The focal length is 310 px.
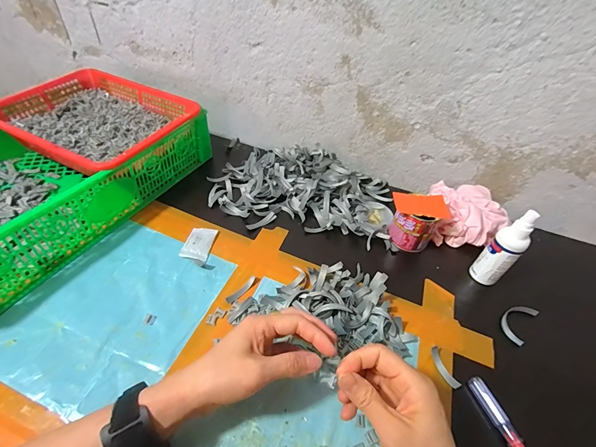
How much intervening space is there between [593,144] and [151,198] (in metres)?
0.706

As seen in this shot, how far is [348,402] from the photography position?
283 millimetres

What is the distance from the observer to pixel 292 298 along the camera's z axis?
0.408 meters

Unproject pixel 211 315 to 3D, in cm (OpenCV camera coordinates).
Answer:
(-11.0, 11.7, 39.2)

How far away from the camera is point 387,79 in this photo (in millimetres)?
527

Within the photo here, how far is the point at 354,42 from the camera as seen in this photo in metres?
0.509

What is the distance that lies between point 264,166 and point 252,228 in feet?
0.537

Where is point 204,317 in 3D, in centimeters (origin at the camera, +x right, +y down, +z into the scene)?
(-11.8, 11.9, 39.0)

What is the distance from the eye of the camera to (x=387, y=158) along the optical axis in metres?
0.613

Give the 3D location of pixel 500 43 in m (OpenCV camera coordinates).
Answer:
(0.279, -0.249, 0.447)

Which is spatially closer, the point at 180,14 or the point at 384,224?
the point at 384,224

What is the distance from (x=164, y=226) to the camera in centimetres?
50.4

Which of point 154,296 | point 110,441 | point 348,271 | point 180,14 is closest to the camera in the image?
point 110,441

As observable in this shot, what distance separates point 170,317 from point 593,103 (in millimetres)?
641

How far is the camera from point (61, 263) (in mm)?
431

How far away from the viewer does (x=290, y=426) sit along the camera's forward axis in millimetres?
317

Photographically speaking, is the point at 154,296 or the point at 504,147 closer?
the point at 154,296

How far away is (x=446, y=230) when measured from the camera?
52.1 centimetres

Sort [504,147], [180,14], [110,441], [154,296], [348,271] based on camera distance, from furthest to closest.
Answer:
1. [180,14]
2. [504,147]
3. [348,271]
4. [154,296]
5. [110,441]

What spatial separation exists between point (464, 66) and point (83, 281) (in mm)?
621

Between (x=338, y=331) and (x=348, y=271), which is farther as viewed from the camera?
(x=348, y=271)

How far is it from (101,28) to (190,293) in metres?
0.629
